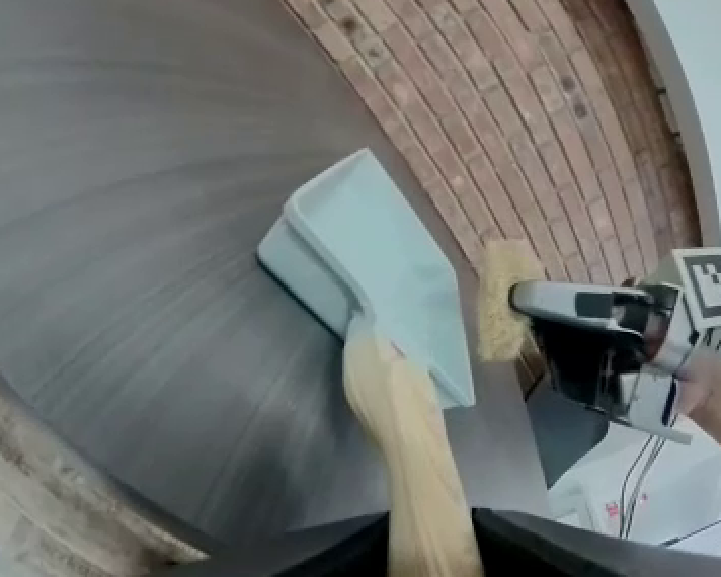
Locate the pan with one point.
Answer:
(369,266)

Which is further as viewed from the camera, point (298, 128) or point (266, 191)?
point (298, 128)

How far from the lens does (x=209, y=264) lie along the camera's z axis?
0.419ft

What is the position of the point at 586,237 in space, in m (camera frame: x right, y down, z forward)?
(0.601, -0.171, 0.710)

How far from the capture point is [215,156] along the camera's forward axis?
0.168 metres

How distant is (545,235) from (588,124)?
1.011 feet

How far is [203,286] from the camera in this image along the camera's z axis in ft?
0.391

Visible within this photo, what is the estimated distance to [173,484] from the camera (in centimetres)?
6.9

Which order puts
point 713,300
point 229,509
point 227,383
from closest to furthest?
point 229,509 → point 227,383 → point 713,300

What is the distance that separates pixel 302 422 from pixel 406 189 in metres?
0.532

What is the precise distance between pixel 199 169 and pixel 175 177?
0.019 meters

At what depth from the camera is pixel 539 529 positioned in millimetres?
55

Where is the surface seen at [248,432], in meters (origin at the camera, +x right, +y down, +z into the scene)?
(-0.040, 0.047, 0.097)

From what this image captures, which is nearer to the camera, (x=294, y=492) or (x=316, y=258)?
(x=294, y=492)

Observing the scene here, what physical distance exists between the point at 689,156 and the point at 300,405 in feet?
3.219

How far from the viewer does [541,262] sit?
767mm

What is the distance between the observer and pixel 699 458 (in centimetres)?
63.4

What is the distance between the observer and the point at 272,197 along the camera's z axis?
0.194 metres

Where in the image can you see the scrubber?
(501,298)
